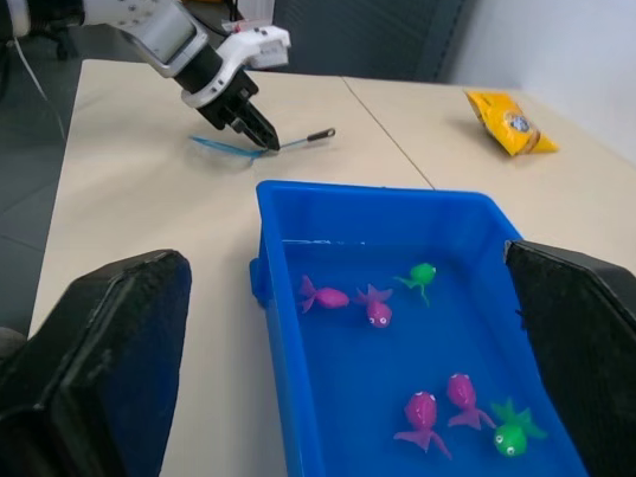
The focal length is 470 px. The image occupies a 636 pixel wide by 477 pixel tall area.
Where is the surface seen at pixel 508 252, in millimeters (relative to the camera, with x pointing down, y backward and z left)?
(3, -99, -41)

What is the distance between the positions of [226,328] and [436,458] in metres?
0.16

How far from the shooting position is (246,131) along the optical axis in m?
0.49

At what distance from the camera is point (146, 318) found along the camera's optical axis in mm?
71

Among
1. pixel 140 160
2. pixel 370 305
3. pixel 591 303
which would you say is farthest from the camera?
pixel 140 160

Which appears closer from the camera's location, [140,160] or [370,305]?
[370,305]

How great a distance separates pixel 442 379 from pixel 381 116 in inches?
18.89

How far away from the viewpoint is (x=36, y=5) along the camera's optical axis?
1.132ft

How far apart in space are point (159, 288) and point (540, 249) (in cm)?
7.0

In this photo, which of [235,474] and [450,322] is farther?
[450,322]

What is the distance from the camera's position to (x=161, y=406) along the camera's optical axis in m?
0.08

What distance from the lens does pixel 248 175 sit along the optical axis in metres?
0.50

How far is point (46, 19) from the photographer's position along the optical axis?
35.5cm

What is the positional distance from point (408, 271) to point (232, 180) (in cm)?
21.6

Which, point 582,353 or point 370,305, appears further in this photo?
point 370,305

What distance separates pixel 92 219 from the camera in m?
0.41

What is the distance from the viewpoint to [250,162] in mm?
522

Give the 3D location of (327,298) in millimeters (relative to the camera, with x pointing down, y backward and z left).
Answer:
(44, -340, -7)

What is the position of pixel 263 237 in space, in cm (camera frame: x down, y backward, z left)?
(-0.1, -30.6, 3.6)

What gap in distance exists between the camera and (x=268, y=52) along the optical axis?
47.0 cm

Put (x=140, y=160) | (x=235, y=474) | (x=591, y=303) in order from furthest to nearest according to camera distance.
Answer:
1. (x=140, y=160)
2. (x=235, y=474)
3. (x=591, y=303)

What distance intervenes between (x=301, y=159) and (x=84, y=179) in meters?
0.23
